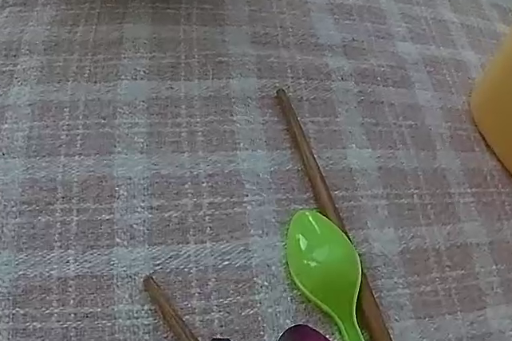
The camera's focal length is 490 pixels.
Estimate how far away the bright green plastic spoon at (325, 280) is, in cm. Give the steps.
Actual span ≈ 2.3 cm
Edges: (305, 296), (358, 257)
Span in the image = √((358 - 305)² + (296 - 257)²) = 66 px
Depth = focal length × actual span / span in the image = 490 × 2.3 / 66 = 17.1 cm
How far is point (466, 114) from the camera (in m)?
0.247
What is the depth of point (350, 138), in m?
0.216
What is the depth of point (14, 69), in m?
0.186
